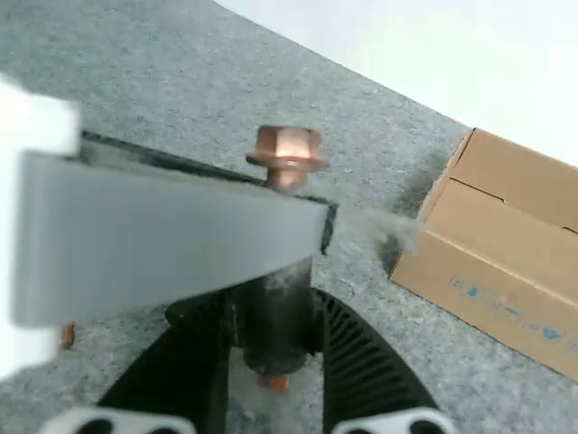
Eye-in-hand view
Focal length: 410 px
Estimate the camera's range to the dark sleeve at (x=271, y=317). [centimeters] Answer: 10.9
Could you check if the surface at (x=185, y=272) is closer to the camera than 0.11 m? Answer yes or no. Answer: Yes.
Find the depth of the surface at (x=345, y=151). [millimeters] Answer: 374
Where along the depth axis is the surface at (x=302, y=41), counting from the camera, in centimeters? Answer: 54.8
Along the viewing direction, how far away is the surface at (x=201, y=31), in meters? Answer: 0.533
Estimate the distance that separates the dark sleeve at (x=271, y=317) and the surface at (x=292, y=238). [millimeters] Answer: 32
